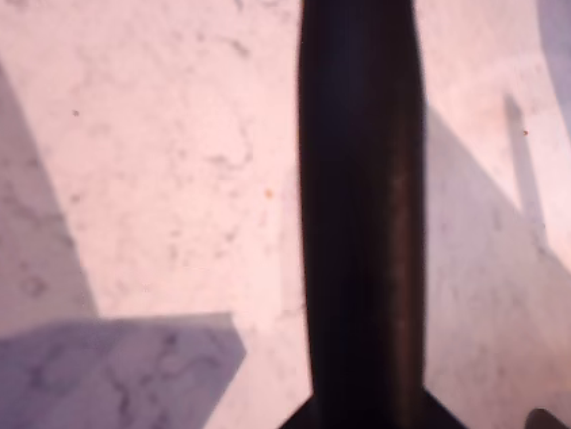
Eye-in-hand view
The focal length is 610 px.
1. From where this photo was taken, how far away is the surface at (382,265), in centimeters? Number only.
7.7
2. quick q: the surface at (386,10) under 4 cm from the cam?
no
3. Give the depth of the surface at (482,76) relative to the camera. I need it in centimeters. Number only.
32.1
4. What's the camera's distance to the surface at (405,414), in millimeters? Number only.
82
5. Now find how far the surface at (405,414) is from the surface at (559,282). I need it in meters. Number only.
0.275
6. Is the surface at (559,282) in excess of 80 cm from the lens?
no
